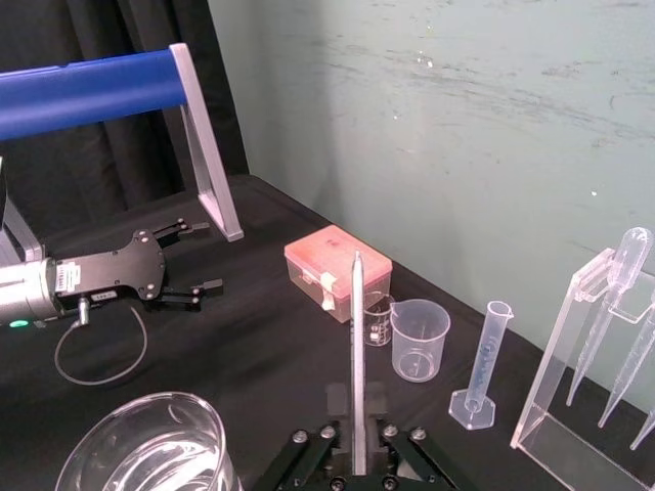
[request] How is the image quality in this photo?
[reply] The picture is fairly clear but a little soft and grainy.
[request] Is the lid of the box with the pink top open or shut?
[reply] It is shut.
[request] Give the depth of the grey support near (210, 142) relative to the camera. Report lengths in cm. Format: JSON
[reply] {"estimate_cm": 58.5}
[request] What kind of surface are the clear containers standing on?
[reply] They are on a table with a black covering.
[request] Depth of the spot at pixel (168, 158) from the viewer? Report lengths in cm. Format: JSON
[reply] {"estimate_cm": 109.0}
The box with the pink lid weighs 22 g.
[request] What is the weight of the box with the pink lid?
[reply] 22 g
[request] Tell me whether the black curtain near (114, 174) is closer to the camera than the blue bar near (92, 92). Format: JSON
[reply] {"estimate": false}
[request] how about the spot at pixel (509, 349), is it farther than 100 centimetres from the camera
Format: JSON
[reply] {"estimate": false}
